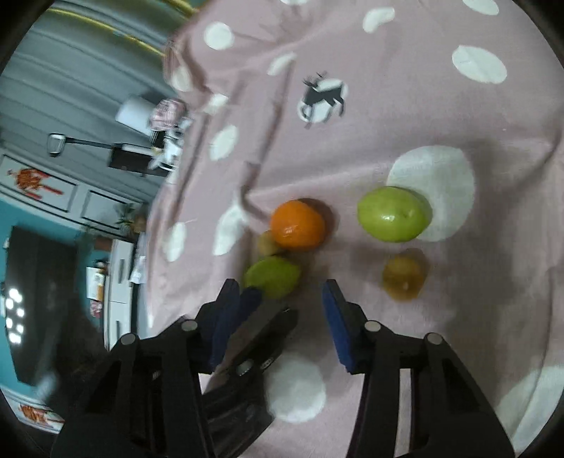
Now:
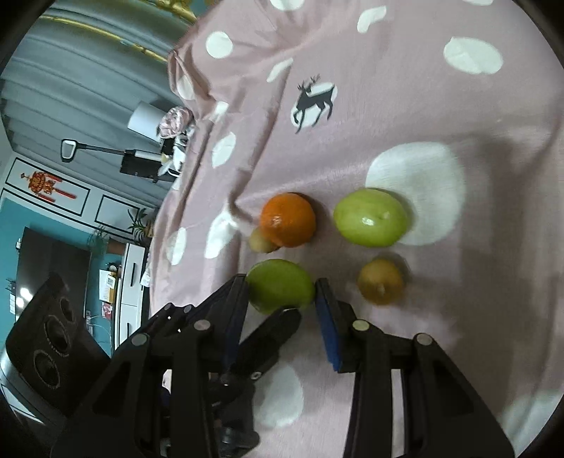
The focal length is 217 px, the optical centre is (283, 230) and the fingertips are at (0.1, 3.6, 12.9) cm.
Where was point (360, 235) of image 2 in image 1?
[383, 231]
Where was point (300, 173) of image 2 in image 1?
[319, 169]
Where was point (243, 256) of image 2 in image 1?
[256, 253]
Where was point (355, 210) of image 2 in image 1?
[379, 207]
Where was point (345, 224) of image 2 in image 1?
[368, 220]
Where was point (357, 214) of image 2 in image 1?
[381, 211]
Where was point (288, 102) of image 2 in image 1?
[294, 96]
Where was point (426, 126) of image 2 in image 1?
[440, 130]
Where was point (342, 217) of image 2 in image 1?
[365, 213]
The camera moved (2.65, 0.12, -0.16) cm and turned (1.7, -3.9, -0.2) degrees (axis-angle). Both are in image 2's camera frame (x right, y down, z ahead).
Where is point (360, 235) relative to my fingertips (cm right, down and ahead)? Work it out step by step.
Same point in image 1: (383, 231)
Lens distortion: too large to triangulate
Estimated depth ~ 12.0 cm
Right of the camera ~ 4.5 cm
Down from the camera ~ 0.3 cm
From the fingertips = (right, down, depth) - fingertips = (4.5, 0.3, 12.0) - (0.1, 3.6, 12.9) = (4.4, -3.3, -0.9) cm
Between the fingers? no
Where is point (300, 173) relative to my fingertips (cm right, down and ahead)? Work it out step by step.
Same point in image 1: (319, 169)
Lens distortion: small
With the camera's turn undone = (319, 169) rotated by (-1.7, 3.9, 0.2) degrees = (334, 175)
Shift in x = 334 - 300 = 34 px
Pixels from centre = 334 - 283 = 51 px
Depth = (focal length * move right - pixels from centre * move ahead) / shift = (217 * 2.65 - 51 * (-0.16)) / 34 = (575.05 - (-8.16)) / 34 = 583.21 / 34 = 17.2 cm
Right of the camera = (x - centre x) * depth / focal length = (300 - 283) * 17.2 / 217 = 1.3 cm
Down from the camera = (y - centre y) * depth / focal length = (173 - 230) * 17.2 / 217 = -4.5 cm
From the fingertips = (right, down, depth) - fingertips = (1.3, -4.5, 17.2) - (0.1, 3.6, 12.9) = (1.2, -8.1, 4.3) cm
Between the fingers? no
